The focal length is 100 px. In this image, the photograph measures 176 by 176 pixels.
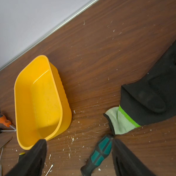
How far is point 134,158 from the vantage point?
2.87 inches

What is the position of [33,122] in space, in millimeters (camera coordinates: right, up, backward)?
(-186, -110, -316)

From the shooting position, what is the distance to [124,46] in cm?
28.6

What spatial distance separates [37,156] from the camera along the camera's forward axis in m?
0.070

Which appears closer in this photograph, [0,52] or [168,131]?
[168,131]

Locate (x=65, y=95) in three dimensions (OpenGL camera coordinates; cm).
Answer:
(-6.9, -2.1, -29.9)

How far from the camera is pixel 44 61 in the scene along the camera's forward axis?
1.059 feet

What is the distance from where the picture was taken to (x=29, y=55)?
1.558ft

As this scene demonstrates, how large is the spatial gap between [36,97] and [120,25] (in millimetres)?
351

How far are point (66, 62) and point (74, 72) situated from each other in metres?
0.058

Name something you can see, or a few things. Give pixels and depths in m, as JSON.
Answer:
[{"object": "glove", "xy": [166, 85], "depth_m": 0.209}]

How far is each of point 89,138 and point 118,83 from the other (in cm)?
14.8

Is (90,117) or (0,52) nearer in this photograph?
(90,117)

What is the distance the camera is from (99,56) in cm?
30.7

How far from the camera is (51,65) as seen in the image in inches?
11.98

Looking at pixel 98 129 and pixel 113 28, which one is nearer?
pixel 98 129

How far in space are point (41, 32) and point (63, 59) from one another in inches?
8.12

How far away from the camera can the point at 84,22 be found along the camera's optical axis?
376 millimetres
